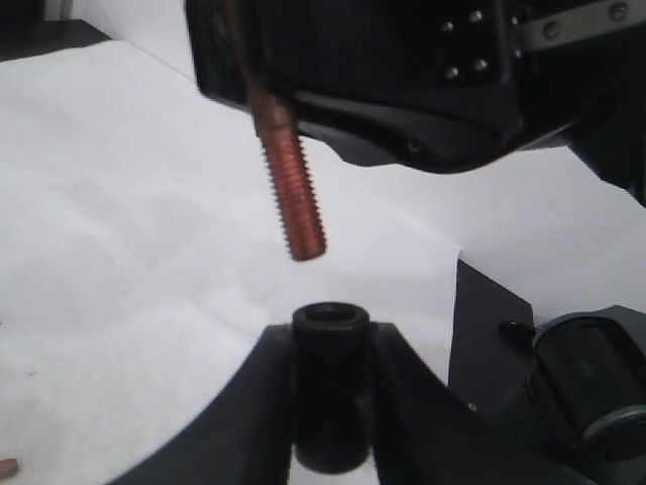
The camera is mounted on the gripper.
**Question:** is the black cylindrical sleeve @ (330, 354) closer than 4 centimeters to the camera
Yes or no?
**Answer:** No.

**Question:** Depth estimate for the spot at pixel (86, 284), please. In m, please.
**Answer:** About 0.399 meters from the camera.

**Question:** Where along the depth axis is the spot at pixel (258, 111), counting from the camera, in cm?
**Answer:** Depth: 9.6 centimeters.

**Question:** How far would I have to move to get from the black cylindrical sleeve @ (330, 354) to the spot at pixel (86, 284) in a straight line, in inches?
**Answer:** Best guess: 13.8 inches.

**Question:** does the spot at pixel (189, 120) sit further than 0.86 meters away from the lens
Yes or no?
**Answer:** No.

